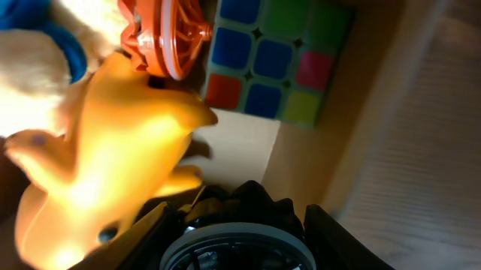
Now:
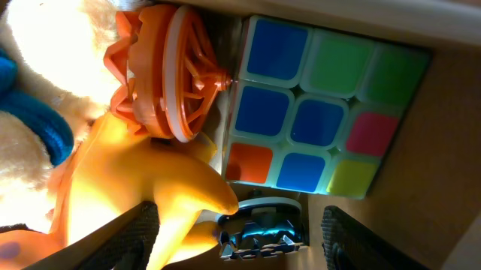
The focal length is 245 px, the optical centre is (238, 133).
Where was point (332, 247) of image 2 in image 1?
on the gripper
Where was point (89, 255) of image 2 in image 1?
on the gripper
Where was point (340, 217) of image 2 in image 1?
on the gripper
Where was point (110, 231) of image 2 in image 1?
on the gripper
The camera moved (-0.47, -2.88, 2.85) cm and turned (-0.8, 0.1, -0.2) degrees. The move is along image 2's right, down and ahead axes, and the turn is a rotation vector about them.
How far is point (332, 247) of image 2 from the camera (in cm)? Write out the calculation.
Same point in image 1: it moves with the camera, so can't triangulate
Estimated depth ≈ 8.7 cm
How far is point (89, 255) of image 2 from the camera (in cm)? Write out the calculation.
Same point in image 1: it moves with the camera, so can't triangulate
Estimated depth ≈ 6.1 cm
